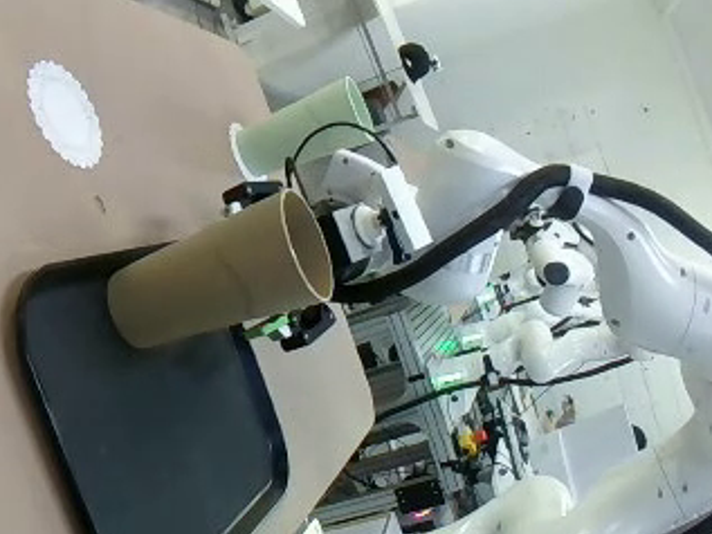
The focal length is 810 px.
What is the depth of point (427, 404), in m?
2.433
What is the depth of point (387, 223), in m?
0.717
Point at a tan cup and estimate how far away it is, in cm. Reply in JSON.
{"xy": [257, 265], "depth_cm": 55.0}
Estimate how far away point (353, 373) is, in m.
1.174
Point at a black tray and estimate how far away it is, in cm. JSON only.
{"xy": [167, 434], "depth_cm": 64.1}
